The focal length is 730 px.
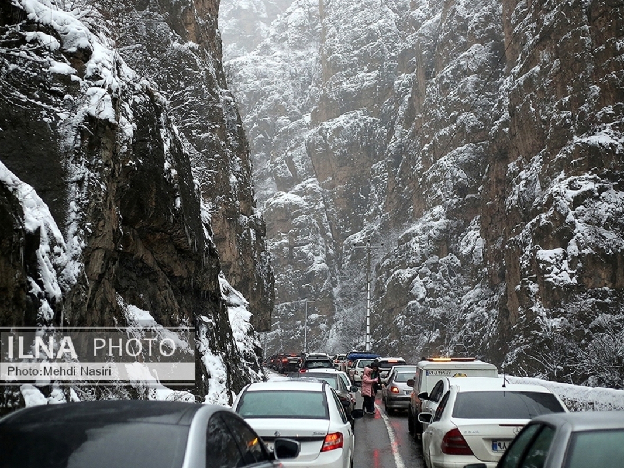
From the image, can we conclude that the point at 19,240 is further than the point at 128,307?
No

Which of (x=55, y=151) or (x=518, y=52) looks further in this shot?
(x=518, y=52)

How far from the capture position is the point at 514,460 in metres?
5.53

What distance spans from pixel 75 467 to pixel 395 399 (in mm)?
19653

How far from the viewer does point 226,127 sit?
50.0 m

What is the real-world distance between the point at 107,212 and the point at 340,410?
19.0ft

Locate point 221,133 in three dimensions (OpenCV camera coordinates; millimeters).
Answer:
(-5662, -6346, 45725)

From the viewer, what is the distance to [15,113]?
38.2 ft

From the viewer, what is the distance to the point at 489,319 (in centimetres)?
5432

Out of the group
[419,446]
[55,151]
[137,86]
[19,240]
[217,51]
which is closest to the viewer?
[19,240]

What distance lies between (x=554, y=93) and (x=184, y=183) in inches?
1258

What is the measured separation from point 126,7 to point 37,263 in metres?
24.8

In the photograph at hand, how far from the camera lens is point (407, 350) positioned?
70.7 m

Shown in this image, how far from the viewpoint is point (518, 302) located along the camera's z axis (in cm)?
4570

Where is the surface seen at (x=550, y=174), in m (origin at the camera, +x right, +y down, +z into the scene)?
(14.45, -3.60, 43.80)

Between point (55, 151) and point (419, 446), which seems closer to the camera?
point (55, 151)

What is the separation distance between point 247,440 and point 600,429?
232 cm

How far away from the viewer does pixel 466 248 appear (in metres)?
68.6

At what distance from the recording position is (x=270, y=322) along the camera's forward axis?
61.7m

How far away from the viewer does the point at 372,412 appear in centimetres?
2158

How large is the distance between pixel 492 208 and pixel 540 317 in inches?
829

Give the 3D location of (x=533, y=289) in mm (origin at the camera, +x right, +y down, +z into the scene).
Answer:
(13170, 3284, 42881)

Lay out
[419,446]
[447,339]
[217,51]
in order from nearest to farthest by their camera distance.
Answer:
[419,446] < [217,51] < [447,339]
